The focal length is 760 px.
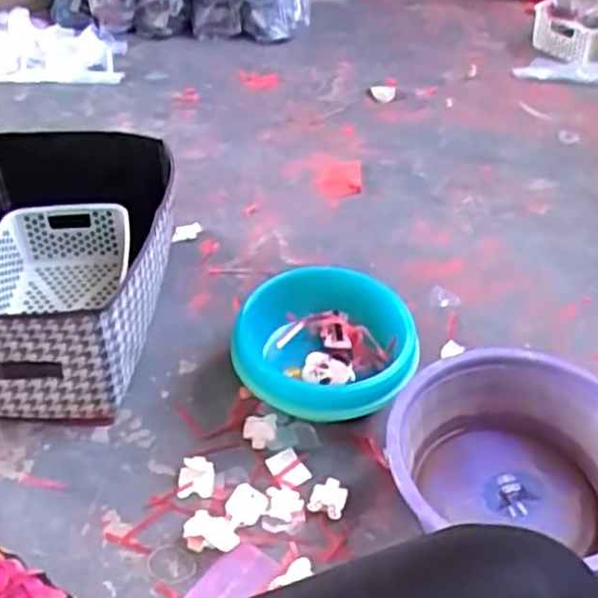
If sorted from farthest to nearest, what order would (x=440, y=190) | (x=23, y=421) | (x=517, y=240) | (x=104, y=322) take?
1. (x=440, y=190)
2. (x=517, y=240)
3. (x=23, y=421)
4. (x=104, y=322)

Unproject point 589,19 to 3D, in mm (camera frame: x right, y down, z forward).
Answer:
(654, -629, 1709)

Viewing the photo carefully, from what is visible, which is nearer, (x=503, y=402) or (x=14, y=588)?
(x=14, y=588)

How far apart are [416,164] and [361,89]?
351mm

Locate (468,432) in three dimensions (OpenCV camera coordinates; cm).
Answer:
(21.6, 17.0, 96.6)

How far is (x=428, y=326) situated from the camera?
3.661 feet

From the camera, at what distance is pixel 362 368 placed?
3.349 feet

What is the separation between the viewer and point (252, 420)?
3.207 ft

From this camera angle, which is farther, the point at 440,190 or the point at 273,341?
the point at 440,190

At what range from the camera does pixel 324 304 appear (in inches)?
41.58

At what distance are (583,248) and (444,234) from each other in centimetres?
22.8

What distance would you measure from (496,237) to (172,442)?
668 mm

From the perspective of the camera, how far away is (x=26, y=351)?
0.936 meters

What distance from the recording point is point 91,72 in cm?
182.0

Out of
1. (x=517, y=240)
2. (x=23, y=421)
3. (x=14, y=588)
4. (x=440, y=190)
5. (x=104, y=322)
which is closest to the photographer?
(x=14, y=588)

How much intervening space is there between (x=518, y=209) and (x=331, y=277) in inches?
18.73

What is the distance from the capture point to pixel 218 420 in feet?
3.234

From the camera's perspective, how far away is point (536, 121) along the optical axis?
1.528m

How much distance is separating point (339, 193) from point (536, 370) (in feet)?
1.790

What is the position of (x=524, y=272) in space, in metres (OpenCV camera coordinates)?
(0.356, -0.041, 1.202)

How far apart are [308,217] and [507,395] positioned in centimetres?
51.4

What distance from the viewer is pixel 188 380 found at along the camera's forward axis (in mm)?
1044

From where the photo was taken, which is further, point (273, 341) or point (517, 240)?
point (517, 240)
